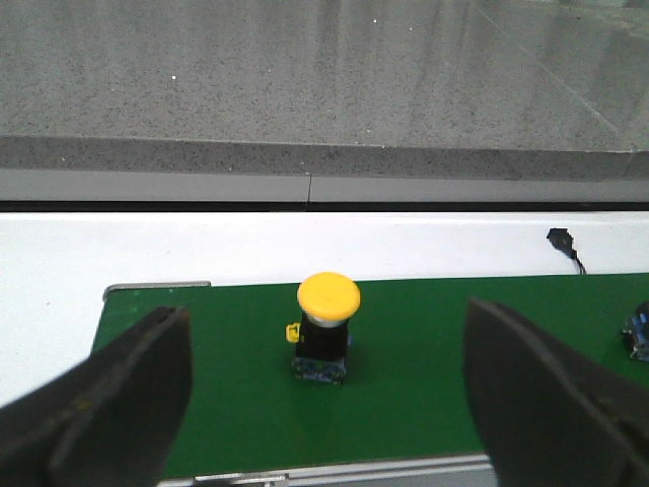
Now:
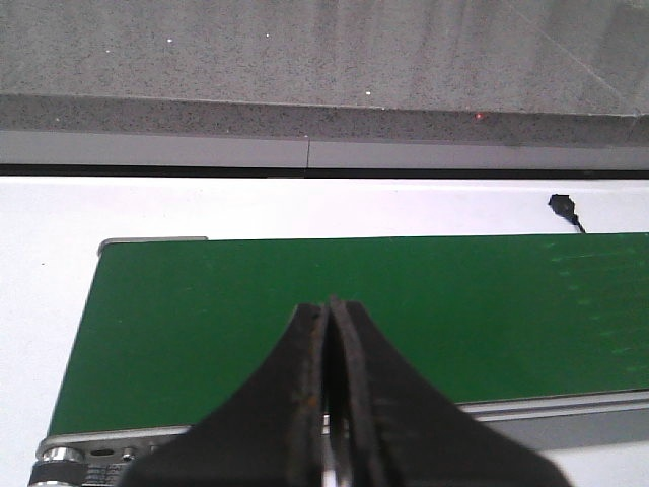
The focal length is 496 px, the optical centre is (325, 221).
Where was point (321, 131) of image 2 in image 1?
[323, 168]
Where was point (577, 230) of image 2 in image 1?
[575, 265]
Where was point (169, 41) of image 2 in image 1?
[173, 77]
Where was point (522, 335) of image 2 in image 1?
hidden
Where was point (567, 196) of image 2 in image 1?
[565, 230]
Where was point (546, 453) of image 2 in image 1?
out of view
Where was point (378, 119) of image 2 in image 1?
[379, 156]
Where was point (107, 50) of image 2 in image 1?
[113, 88]
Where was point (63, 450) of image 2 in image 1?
out of view
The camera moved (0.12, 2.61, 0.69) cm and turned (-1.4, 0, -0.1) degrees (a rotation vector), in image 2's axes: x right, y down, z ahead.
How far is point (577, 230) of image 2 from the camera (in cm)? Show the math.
Same point in image 1: (575, 265)
Lens distortion: small
Without the rotation = (575, 265) rotated by (1.4, 0, 0.1) degrees = (574, 253)
Disparity in y = 253 − 230 = 23 px
Pixels from centre = 253 − 221 = 32 px
Depth = (focal length × move down − pixels from centre × move ahead) ÷ disparity = (496 × 2.61 − 32 × 0.69) ÷ 23 = (1294.56 − 22.08) ÷ 23 = 1272.48 ÷ 23 = 55.3 cm
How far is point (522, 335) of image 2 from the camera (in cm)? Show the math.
Same point in image 1: hidden, so can't triangulate
Depth by eye ≈ 34.8 cm
